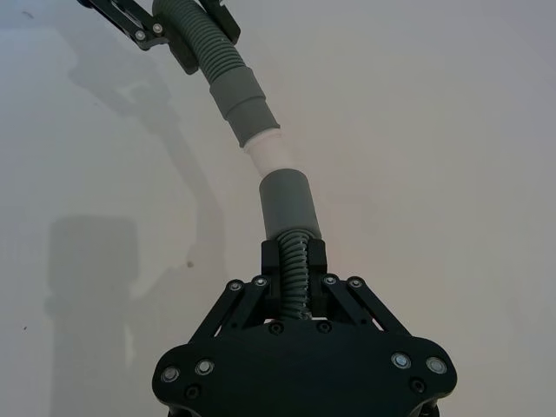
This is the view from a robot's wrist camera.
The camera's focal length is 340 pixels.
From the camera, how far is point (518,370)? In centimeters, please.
22.3 centimeters
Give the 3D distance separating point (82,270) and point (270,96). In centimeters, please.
20.1 centimeters
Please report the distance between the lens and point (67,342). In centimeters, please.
19.3 centimeters
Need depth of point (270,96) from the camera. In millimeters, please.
302 millimeters
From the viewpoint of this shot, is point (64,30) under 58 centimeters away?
yes
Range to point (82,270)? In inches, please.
8.3 inches
